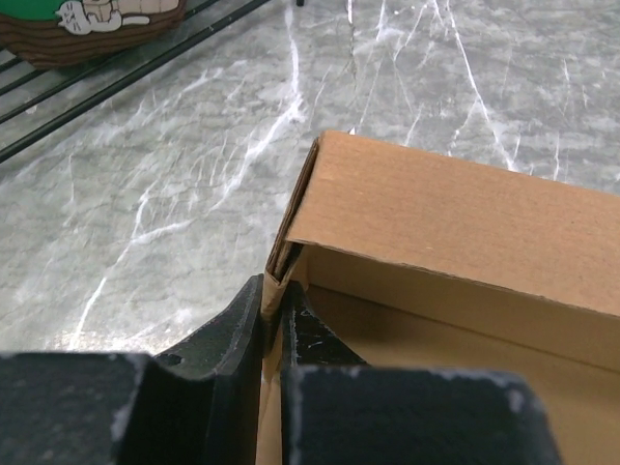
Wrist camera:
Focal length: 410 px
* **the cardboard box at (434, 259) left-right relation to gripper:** right
